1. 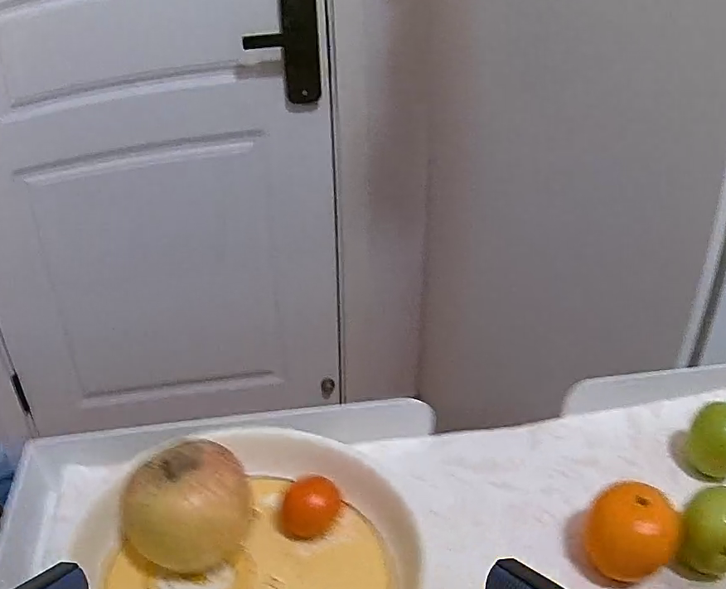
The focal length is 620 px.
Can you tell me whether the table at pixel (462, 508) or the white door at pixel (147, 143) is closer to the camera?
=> The table.
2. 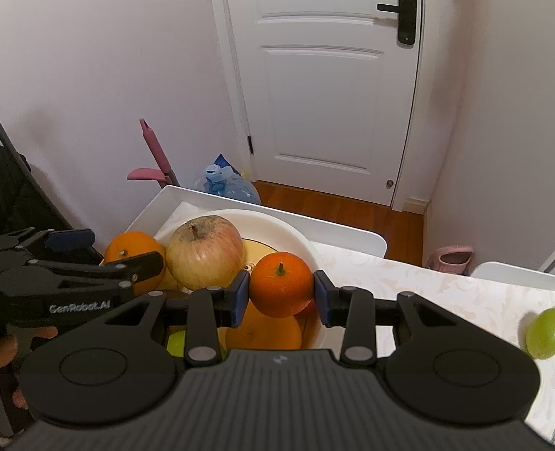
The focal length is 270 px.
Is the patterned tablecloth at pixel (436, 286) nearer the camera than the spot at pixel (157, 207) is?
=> Yes.
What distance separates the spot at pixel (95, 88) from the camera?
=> 52.9cm.
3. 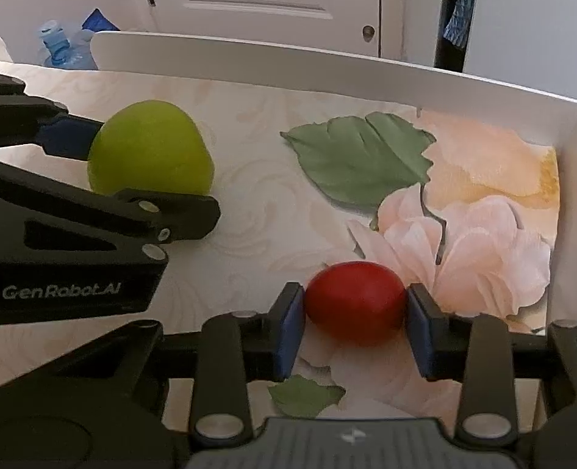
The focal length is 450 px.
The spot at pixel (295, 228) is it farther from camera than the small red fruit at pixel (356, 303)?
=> Yes.
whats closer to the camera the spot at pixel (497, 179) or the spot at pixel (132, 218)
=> The spot at pixel (132, 218).
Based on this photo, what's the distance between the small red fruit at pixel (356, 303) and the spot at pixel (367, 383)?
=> 4.1cm.
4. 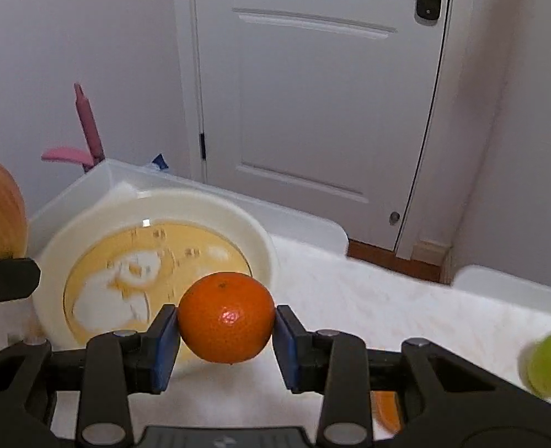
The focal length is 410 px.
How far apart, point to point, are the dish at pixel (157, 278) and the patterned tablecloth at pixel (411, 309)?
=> 21.8cm.
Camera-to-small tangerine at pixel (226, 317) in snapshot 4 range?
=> 12.5cm.
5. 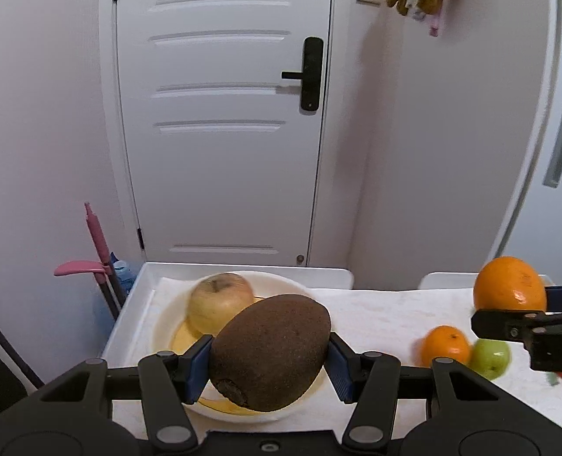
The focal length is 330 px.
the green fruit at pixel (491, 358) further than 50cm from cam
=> No.
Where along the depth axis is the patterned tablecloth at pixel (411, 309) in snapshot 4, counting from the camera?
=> 33.3cm.
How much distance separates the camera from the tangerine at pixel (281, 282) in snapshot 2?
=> 12.6cm.
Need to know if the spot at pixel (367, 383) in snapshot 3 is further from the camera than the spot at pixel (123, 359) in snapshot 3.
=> Yes.
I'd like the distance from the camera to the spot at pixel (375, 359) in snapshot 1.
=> 144.9cm.
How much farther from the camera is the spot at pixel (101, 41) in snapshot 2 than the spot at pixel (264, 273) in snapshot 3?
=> 29.3cm.
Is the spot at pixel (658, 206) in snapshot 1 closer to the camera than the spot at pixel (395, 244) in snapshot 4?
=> Yes.
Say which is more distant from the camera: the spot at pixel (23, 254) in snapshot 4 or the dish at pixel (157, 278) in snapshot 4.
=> The dish at pixel (157, 278) in snapshot 4.
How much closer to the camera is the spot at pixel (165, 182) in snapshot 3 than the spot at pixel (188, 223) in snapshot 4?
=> 22.4cm.
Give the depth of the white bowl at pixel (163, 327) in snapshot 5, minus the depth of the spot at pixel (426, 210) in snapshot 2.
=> -86.6cm.
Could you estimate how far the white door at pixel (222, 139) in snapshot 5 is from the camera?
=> 117.5cm.
